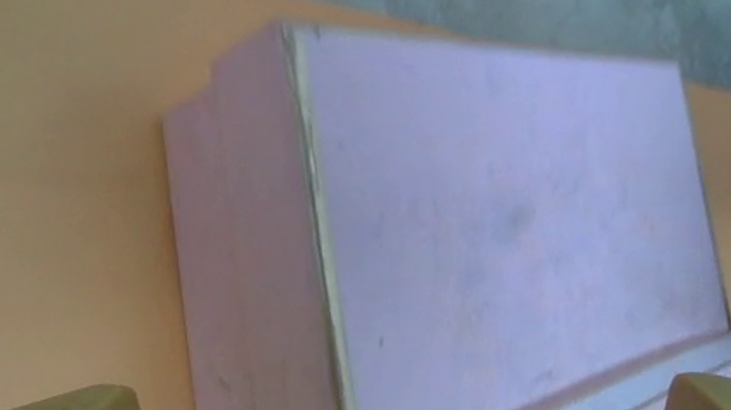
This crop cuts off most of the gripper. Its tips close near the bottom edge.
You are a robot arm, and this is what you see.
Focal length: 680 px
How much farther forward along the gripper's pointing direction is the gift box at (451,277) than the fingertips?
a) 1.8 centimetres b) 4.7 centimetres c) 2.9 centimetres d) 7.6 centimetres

b) 4.7 centimetres

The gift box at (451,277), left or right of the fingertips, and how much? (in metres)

Right 0.011 metres

